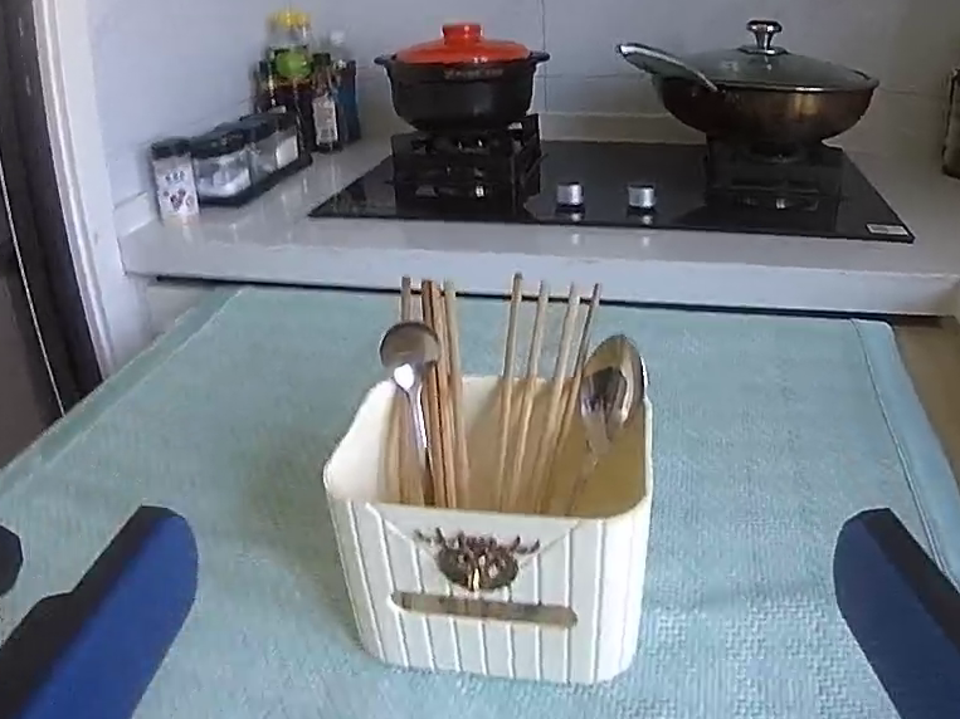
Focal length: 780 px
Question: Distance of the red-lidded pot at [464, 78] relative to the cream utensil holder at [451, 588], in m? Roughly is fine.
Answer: around 0.77 metres

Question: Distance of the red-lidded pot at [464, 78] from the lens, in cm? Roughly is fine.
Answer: around 100 centimetres

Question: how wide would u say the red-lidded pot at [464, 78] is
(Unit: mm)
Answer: around 200 millimetres

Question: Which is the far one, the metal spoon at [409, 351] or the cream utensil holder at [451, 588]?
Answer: the metal spoon

